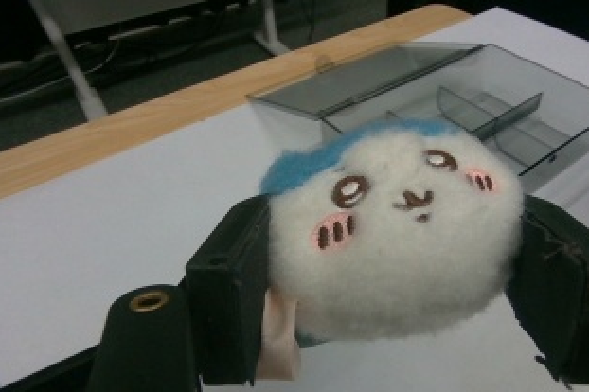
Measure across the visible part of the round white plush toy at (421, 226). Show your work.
True span: about 4.8 cm
Endpoints: (272, 240), (519, 218)
Span in the image = sqrt((519 - 272)^2 + (240 - 218)^2) = 248 px
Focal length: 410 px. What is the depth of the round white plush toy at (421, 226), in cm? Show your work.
Depth = focal length * true span / span in the image = 410 * 4.8 / 248 = 7.9 cm
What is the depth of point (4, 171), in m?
0.335
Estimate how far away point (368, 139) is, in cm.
8.0
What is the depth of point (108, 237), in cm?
26.4
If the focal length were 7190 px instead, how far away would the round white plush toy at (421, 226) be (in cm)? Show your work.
Depth = focal length * true span / span in the image = 7190 * 4.8 / 248 = 139.2 cm
